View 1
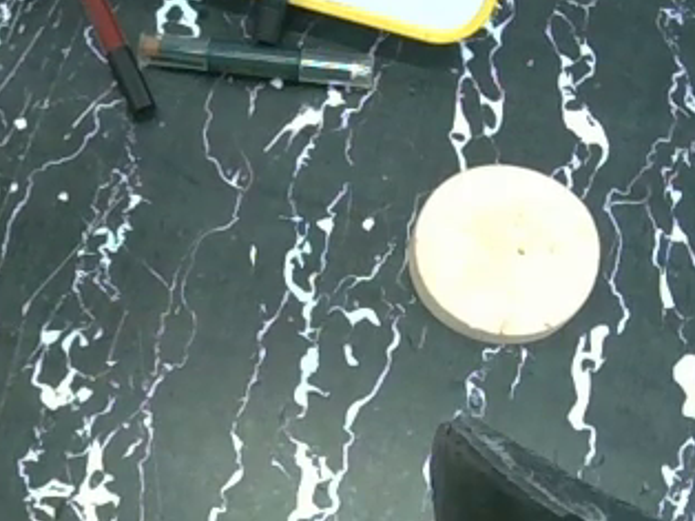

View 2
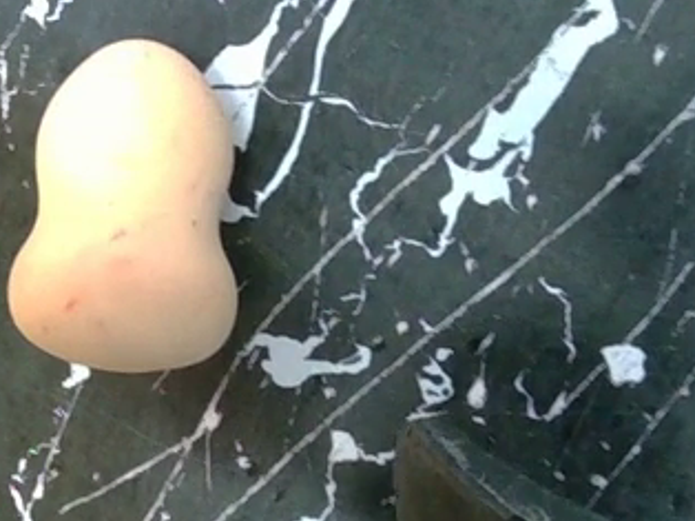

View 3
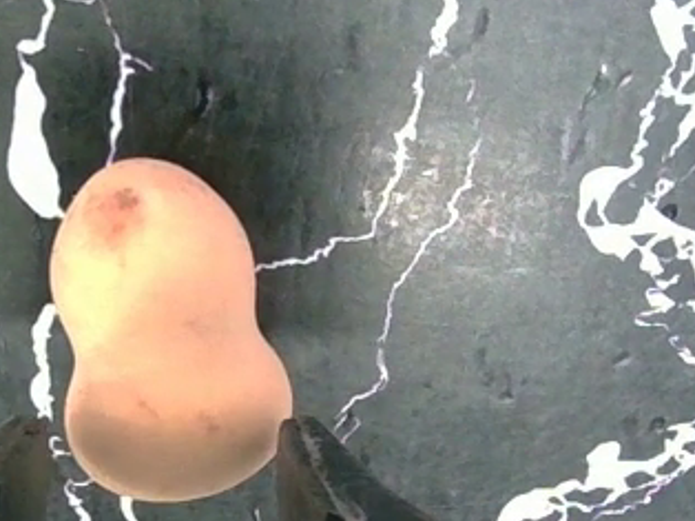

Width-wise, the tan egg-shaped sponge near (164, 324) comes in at three centimetres.
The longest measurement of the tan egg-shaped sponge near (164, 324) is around six centimetres.
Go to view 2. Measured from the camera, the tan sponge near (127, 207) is fifteen centimetres away.
